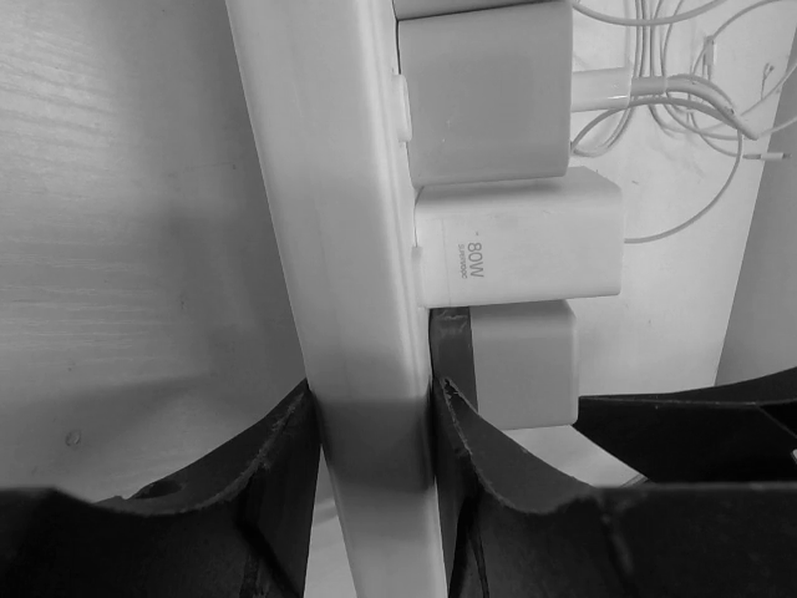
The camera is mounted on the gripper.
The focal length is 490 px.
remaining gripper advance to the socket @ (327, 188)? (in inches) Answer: About 0.4 inches.
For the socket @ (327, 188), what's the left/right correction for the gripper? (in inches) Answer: Left 0.4 inches.
